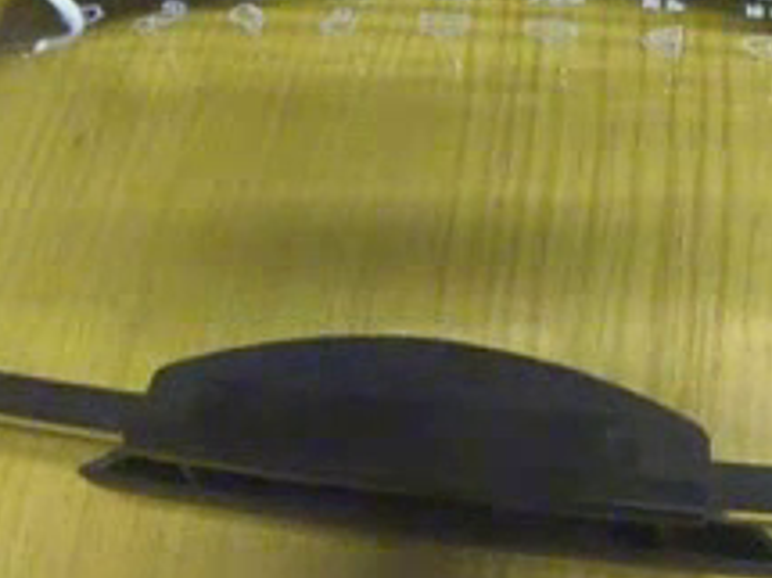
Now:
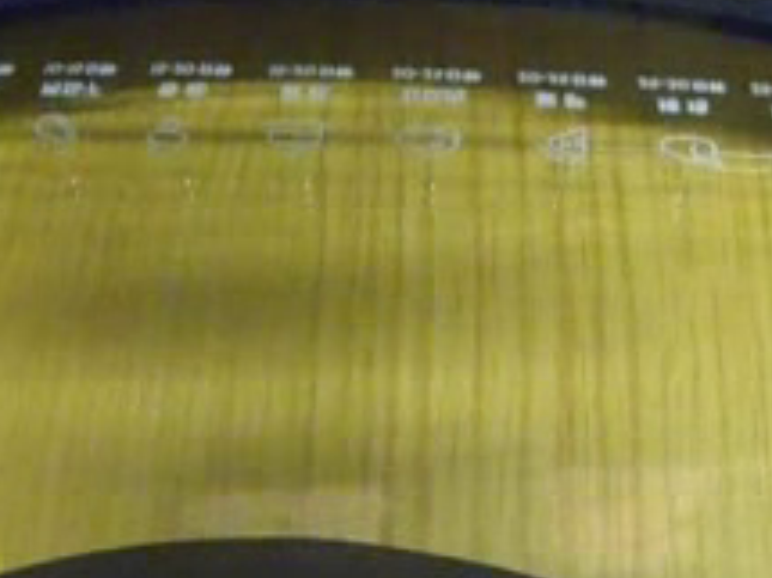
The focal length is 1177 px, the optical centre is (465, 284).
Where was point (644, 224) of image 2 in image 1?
[745, 115]
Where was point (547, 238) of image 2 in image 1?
[659, 122]
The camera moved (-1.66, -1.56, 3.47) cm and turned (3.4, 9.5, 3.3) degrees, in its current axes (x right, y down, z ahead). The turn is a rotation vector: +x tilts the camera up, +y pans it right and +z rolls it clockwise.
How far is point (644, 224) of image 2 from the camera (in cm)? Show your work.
Match in image 1: (745, 115)
Lens distortion: too large to triangulate
Estimated depth ~ 21.2 cm
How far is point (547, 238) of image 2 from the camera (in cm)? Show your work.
Match in image 1: (659, 122)
Lens distortion: too large to triangulate
Estimated depth ~ 21.0 cm
